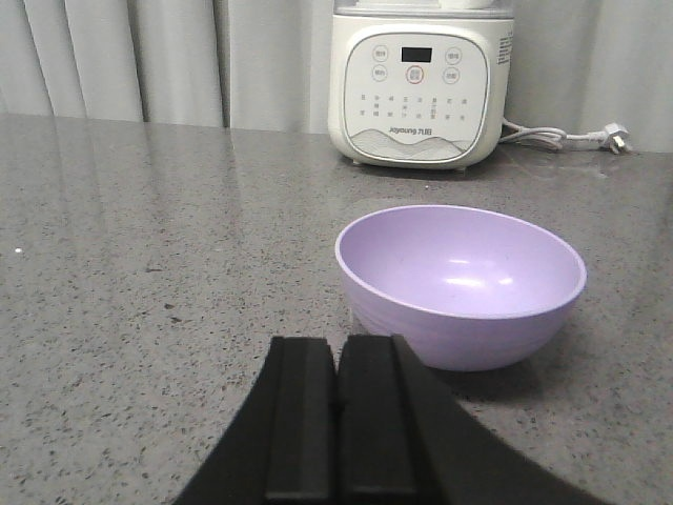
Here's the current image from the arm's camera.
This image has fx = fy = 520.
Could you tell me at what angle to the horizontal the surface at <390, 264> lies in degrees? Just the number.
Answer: 58
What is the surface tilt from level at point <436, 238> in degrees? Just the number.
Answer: 56
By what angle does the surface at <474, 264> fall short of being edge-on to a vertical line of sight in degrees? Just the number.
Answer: 39
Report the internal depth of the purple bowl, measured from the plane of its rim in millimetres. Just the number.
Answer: 47
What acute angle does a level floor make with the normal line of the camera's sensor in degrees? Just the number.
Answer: 27
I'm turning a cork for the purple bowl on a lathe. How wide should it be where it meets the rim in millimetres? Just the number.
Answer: 126
